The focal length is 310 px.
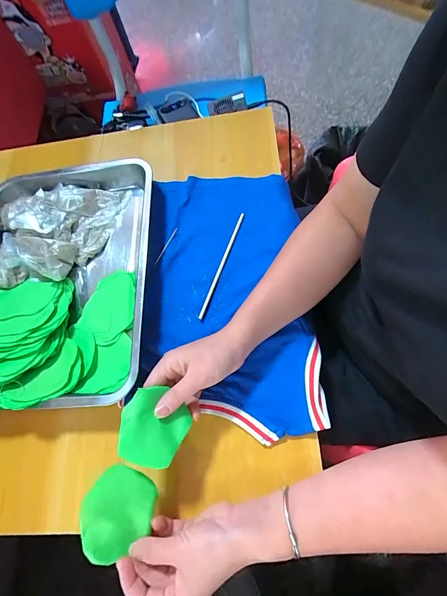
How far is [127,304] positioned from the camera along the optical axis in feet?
1.352

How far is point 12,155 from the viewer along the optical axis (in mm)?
697

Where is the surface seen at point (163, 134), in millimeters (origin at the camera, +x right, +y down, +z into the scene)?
(-122, -333, 627)

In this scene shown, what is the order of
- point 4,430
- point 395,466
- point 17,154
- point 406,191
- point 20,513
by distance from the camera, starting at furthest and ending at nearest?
1. point 17,154
2. point 4,430
3. point 20,513
4. point 395,466
5. point 406,191

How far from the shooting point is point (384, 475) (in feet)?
0.963

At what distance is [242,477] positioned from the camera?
13.29 inches

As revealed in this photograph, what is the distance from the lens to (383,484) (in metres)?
0.287

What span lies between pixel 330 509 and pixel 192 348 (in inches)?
7.85

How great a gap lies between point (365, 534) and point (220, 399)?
0.181 meters

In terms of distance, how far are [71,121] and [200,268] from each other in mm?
1340

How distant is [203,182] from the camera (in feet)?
1.639

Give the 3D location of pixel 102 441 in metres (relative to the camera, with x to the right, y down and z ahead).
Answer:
(-0.147, 0.175, 0.375)

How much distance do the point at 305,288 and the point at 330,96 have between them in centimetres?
203.7

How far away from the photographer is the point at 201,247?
46.1 cm

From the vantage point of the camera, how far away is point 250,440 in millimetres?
353

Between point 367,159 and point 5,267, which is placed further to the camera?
point 5,267

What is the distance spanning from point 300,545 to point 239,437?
11.4 centimetres

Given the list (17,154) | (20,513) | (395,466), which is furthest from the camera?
(17,154)

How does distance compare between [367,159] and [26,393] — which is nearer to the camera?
[367,159]

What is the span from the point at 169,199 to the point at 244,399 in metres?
0.323

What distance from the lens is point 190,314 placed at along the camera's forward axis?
0.411 meters

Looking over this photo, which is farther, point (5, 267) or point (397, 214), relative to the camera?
point (5, 267)

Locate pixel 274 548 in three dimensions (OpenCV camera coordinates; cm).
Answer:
(4.4, 21.8, 26.8)
